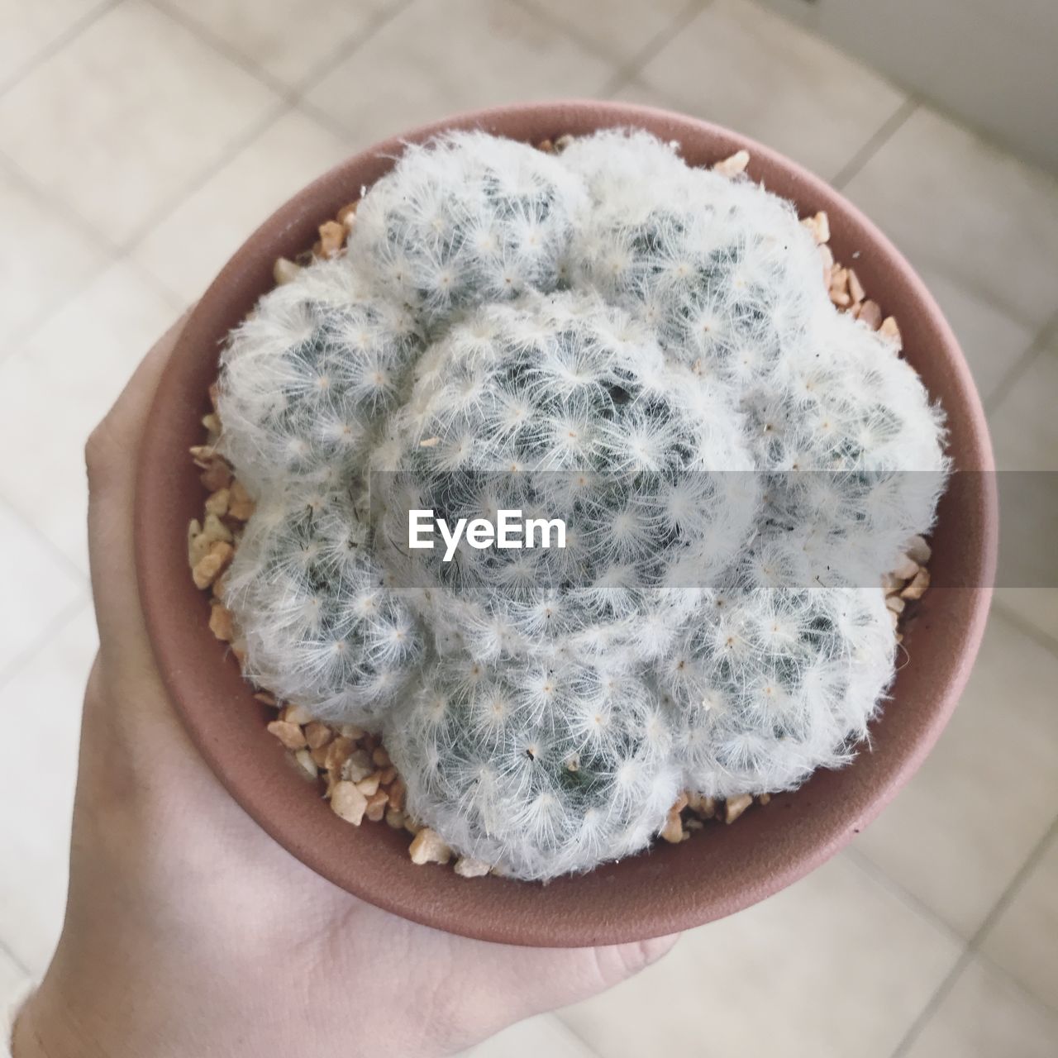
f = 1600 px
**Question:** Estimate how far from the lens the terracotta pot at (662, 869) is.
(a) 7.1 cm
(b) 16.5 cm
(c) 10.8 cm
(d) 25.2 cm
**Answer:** d

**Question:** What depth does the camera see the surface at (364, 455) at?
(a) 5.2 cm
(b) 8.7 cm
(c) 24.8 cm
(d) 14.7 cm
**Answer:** c

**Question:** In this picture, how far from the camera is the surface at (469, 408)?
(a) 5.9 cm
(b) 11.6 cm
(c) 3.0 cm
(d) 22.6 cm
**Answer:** d

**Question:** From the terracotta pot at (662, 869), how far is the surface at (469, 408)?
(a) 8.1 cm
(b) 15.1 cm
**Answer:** a

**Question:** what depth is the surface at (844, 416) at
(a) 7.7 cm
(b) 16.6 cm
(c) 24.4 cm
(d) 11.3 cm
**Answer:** c

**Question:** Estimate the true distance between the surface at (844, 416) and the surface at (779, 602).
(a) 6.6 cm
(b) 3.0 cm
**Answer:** b

